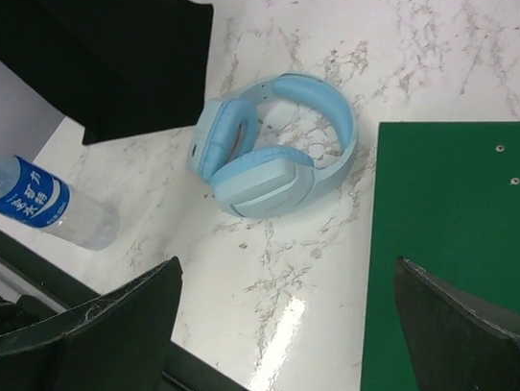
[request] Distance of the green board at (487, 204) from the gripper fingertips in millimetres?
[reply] Approximately 285 millimeters.
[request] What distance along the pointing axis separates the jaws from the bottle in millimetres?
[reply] 193 millimeters in the pointing direction.
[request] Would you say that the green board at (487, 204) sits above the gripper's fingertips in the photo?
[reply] Yes.
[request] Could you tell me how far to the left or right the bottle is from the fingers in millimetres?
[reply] About 275 millimeters left, I think.
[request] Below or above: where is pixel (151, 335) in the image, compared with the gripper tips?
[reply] Pixel (151, 335) appears below the gripper tips in the image.
